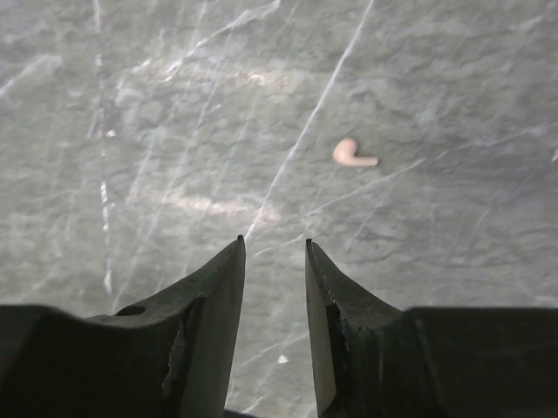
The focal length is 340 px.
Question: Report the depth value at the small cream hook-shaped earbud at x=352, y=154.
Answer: 24.9 cm.

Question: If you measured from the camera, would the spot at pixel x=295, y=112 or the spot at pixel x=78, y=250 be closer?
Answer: The spot at pixel x=295, y=112.

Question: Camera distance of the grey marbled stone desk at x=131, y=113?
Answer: 27.3 cm.

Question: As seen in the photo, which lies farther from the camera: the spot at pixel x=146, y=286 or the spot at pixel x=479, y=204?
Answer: The spot at pixel x=146, y=286.

